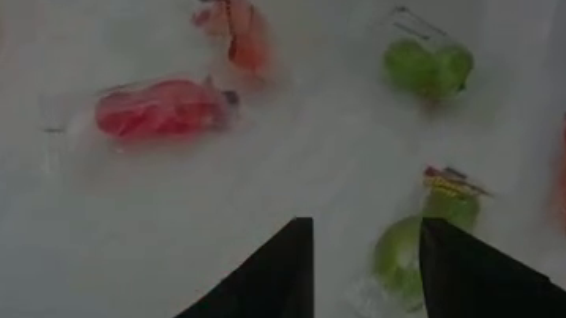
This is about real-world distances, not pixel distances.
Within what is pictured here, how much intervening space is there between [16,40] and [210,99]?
10.4 centimetres

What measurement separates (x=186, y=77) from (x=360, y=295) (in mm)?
116

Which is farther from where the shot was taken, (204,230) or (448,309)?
(204,230)

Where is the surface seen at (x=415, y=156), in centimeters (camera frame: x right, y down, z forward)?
(5.2, -0.1, 19.8)

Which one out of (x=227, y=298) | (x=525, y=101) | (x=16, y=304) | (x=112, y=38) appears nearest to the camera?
(x=227, y=298)

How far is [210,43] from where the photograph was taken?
0.225 m

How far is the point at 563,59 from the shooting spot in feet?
0.711

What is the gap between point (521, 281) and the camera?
7.3cm

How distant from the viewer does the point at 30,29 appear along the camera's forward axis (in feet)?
0.818

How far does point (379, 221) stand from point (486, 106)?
7.0 centimetres

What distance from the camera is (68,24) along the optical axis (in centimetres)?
24.9

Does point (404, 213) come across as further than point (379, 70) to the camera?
No

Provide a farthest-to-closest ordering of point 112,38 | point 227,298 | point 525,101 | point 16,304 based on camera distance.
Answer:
point 112,38 → point 525,101 → point 16,304 → point 227,298

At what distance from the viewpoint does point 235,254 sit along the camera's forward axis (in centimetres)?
18.4

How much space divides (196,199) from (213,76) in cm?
5.2

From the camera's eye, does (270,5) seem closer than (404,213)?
No

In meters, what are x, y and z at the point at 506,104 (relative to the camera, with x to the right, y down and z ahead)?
(0.094, -0.023, 0.206)

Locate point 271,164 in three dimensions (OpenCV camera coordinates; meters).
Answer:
(-0.004, 0.002, 0.201)

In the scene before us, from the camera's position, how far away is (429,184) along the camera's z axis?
180mm

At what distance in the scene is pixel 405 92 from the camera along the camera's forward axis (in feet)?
0.699

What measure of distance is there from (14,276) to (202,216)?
6.8 centimetres

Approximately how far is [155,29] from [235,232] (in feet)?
0.367

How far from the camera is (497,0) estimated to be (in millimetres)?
237
